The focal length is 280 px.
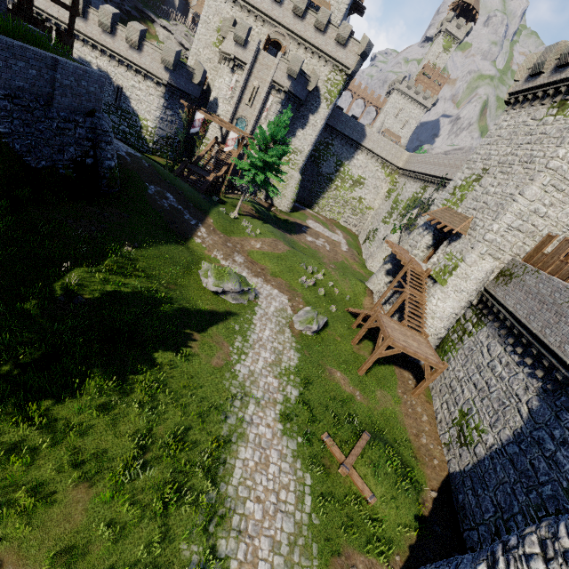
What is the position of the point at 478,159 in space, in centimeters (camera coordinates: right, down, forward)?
(1609, -1035, 2356)

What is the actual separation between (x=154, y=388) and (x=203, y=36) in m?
44.2

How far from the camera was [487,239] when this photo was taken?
18.7m

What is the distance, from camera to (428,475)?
13719 mm

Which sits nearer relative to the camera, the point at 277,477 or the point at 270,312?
the point at 277,477

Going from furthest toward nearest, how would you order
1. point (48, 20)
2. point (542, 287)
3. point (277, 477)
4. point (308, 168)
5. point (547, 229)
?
point (308, 168) > point (48, 20) > point (547, 229) > point (542, 287) > point (277, 477)

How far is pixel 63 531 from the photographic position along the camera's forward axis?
6801 mm

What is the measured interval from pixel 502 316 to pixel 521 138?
13.2 metres

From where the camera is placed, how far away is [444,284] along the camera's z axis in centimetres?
2045

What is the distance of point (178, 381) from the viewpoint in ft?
37.9

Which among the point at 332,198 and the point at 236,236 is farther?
the point at 332,198

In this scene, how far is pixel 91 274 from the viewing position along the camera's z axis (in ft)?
41.7

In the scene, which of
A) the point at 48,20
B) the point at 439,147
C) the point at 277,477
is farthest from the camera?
the point at 439,147

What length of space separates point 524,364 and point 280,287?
50.6 ft

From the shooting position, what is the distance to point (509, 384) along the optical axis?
13805 mm

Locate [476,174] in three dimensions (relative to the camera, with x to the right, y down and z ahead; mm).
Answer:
(15445, -8810, 22828)

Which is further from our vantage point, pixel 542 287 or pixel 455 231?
pixel 455 231

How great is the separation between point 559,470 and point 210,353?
1393 cm

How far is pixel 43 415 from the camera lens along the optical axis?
8461 millimetres

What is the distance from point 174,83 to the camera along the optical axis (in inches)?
1282

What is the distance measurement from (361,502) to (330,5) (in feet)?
193

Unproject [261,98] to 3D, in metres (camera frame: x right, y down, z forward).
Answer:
(-2.82, -23.18, 35.41)

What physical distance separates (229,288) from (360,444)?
431 inches
